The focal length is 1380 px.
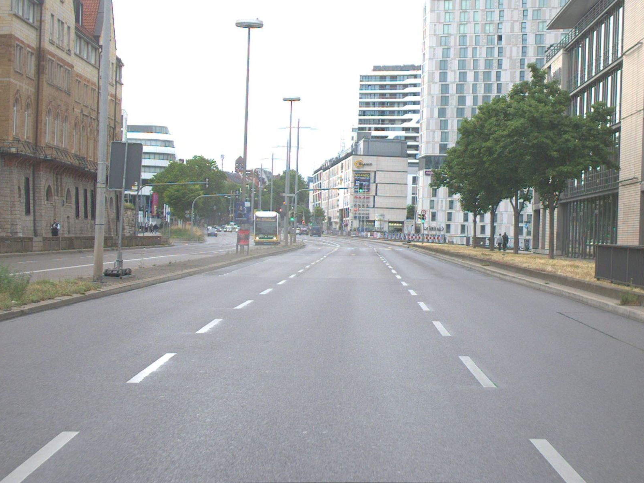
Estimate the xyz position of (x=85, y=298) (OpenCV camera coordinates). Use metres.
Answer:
(-4.50, 1.07, 26.38)

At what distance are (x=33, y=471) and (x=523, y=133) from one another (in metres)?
56.4

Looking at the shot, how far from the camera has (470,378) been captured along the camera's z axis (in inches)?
538

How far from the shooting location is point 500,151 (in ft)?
257

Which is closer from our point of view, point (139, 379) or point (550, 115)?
point (139, 379)

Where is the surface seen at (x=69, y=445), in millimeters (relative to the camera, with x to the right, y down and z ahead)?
(-1701, 1362, 9301)

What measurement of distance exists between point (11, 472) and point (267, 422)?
8.21 ft

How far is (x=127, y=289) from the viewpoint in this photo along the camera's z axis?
30.7m

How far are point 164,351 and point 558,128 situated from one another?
5136 centimetres

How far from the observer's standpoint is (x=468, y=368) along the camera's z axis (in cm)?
1467

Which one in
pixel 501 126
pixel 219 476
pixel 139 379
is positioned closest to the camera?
pixel 219 476

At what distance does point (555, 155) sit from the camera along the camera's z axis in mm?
64367

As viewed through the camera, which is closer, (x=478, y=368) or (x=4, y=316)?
(x=478, y=368)

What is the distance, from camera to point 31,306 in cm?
2262

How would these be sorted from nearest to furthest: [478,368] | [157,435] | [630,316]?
1. [157,435]
2. [478,368]
3. [630,316]

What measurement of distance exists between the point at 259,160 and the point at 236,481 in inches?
2564

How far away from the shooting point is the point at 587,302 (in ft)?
90.2

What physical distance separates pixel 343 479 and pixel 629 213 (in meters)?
72.4

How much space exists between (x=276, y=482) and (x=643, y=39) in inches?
2719

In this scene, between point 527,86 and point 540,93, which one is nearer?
point 540,93

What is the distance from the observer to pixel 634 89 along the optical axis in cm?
7522

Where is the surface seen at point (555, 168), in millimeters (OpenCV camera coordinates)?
(10992, -3426, 64810)

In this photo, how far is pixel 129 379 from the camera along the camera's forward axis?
43.1ft
